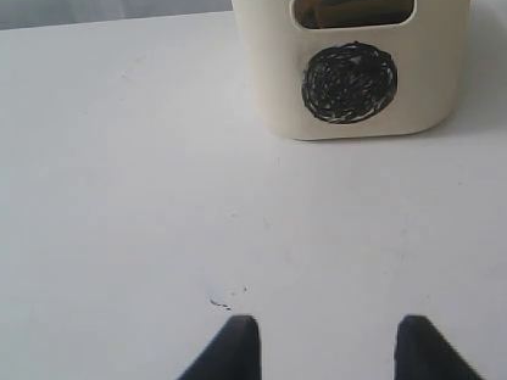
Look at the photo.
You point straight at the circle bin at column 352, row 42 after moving 0.02 metres to the right and 0.03 metres up.
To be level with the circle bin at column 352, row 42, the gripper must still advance 0.27 metres.
